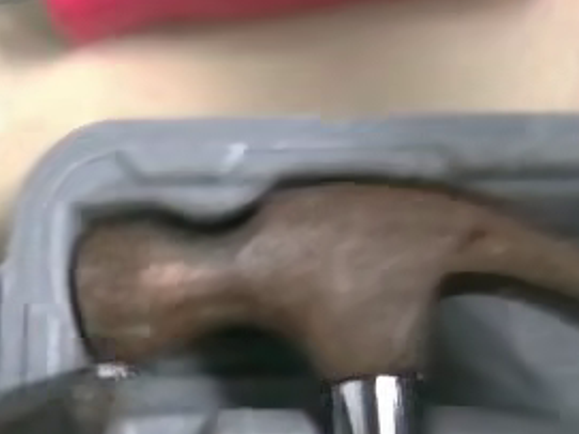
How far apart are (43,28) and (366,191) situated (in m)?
0.06

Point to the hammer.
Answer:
[364,276]

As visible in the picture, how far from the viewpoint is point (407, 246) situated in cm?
11.2

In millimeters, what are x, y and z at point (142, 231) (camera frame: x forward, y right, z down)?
(116, -20, 2)

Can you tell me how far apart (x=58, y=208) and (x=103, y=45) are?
0.04 meters

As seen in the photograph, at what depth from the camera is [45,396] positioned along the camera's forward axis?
3.34 inches

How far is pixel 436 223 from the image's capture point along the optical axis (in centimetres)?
11.2

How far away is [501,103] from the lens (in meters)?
0.14

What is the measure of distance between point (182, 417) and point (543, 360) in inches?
2.03

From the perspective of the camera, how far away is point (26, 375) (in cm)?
11.3

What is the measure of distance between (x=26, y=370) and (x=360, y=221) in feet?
0.16

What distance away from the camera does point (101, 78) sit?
5.54 inches

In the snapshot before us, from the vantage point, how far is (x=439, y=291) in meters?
0.11

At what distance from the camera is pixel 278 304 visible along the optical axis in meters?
0.11

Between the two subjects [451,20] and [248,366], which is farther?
[451,20]

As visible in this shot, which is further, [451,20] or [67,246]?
[451,20]

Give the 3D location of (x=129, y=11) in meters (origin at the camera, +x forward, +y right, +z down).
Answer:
(0.138, -0.025, -0.032)
